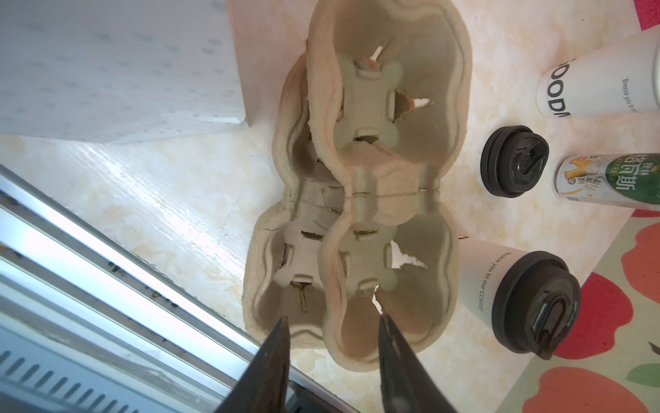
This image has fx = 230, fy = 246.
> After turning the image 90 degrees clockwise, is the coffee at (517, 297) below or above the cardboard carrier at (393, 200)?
below
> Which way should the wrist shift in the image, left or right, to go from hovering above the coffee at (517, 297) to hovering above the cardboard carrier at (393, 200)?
left
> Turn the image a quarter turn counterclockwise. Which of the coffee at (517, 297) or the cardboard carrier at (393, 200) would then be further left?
the cardboard carrier
